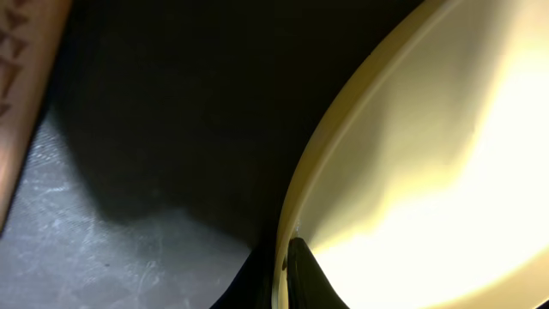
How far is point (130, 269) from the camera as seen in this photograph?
0.264ft

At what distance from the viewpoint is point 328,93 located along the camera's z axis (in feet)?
0.242

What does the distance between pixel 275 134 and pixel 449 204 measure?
0.265 ft

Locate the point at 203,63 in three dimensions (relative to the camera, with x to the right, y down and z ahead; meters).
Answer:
(-0.016, -0.020, 0.060)

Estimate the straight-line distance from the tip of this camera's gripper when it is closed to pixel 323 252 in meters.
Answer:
0.019

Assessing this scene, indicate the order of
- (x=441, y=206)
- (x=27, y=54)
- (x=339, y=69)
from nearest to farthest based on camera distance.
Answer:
(x=27, y=54) → (x=339, y=69) → (x=441, y=206)

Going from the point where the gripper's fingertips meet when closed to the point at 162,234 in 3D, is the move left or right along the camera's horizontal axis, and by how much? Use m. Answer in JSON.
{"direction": "left", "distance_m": 0.031}

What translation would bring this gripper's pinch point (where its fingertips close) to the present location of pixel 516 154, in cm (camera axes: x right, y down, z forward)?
(9.2, -3.4, 0.9)

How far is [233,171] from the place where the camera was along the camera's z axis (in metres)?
0.076

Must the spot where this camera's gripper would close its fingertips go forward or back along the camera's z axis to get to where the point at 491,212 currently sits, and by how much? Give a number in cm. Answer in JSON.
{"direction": "forward", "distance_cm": 2.4}

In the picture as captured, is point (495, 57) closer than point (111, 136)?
No

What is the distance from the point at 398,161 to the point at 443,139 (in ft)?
0.056

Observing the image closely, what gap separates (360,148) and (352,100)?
19 mm

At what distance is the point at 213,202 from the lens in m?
0.079

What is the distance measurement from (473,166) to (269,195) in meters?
0.077

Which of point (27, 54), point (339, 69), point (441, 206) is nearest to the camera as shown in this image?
point (27, 54)

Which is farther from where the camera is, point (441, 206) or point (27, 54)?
point (441, 206)

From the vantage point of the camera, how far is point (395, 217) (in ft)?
0.340

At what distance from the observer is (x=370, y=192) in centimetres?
9.4

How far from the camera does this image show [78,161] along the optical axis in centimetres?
6.2

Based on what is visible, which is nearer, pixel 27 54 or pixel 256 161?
pixel 27 54

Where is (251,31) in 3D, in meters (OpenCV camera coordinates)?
(-0.005, -0.027, 0.060)

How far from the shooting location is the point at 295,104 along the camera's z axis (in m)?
0.072

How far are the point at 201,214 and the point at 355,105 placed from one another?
52 mm

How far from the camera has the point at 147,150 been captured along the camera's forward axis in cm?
6.6

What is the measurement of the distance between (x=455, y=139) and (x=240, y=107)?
74 mm

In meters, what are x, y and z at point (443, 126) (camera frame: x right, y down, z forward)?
(0.054, -0.009, 0.089)
